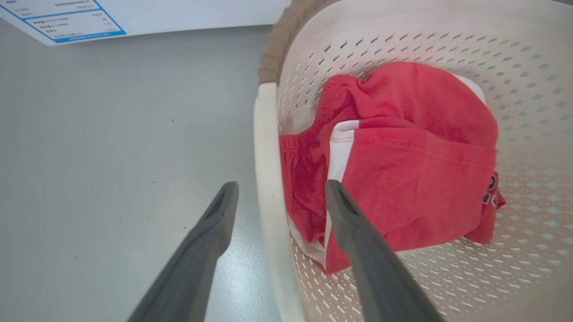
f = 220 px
<question>Does the white label @ 58,19 or point 500,182 sit farther from the camera?</question>
<answer>point 500,182</answer>
<question>does point 235,38 sit further than 20 in away from the lens
(Y/N)</question>
<answer>N</answer>
<question>Estimate the distance from the camera to point 491,154.</question>
<answer>7.1 in</answer>
<question>Compared with point 138,110, is point 394,161 closer to the camera? (Y/N)</question>
<answer>Y</answer>
<question>the depth at point 460,215?</question>
<answer>7.3 in</answer>
<question>I want to know how far point 500,182 is from the white label @ 58,19.</question>
<answer>18.3 in</answer>
<question>Give me the direct distance from point 209,112 to point 394,161.</question>
<answer>7.2 in</answer>
